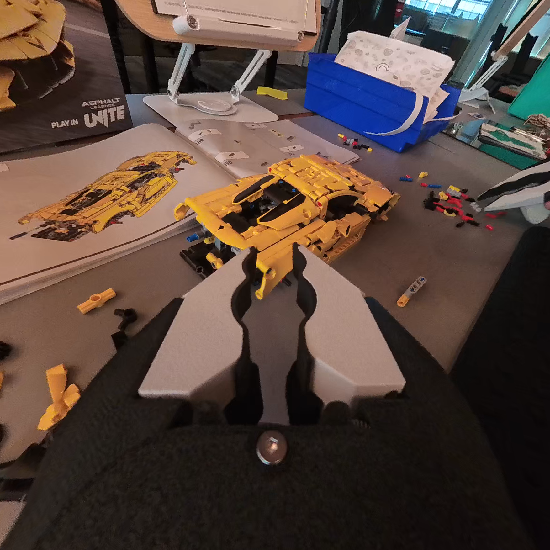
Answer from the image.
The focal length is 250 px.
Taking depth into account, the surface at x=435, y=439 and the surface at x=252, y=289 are 0.179 meters apart.
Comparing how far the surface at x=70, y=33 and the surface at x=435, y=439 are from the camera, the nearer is the surface at x=435, y=439.
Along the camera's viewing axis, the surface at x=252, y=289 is 0.223 meters out.
